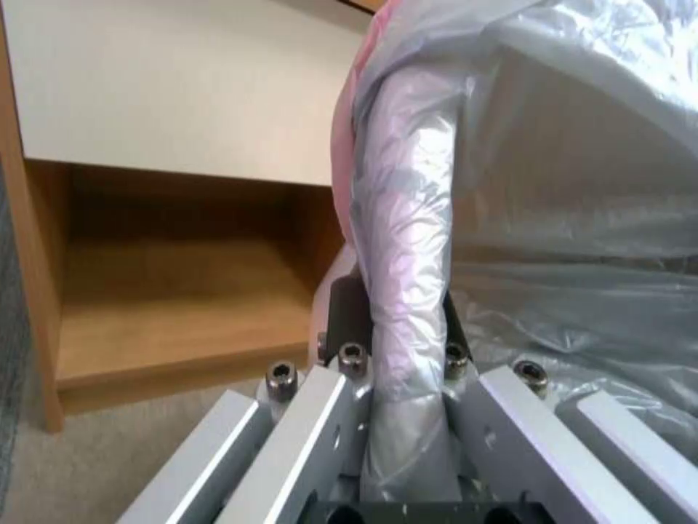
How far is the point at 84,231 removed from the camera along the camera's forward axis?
0.53 meters

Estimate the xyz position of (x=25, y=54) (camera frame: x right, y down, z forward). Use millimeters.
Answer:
(-226, -109, 248)

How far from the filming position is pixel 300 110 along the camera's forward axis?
365 mm

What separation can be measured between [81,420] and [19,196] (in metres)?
0.24

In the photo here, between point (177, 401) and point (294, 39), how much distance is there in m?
0.39

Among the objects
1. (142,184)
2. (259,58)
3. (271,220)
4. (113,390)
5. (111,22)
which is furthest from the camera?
(271,220)

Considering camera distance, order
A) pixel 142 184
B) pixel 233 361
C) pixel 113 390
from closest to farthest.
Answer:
pixel 113 390 → pixel 233 361 → pixel 142 184

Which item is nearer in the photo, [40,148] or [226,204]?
[40,148]

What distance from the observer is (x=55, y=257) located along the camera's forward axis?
406mm

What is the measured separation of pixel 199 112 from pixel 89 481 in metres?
0.34

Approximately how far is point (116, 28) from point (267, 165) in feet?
0.50

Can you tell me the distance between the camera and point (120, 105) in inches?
11.37

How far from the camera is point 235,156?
14.07 inches

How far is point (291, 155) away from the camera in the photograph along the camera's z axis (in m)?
0.39

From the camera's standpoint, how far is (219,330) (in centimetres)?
51.1

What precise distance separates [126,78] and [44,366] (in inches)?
10.21

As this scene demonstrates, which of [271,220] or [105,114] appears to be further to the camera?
[271,220]

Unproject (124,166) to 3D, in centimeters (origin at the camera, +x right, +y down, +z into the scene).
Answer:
(-19.7, -6.4, 31.3)

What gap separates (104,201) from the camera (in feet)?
1.93

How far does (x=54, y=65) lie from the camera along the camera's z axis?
25.7 centimetres

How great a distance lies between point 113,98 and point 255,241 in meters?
0.38

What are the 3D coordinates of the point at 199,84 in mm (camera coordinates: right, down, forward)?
(-129, -116, 308)

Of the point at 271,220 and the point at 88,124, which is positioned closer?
the point at 88,124
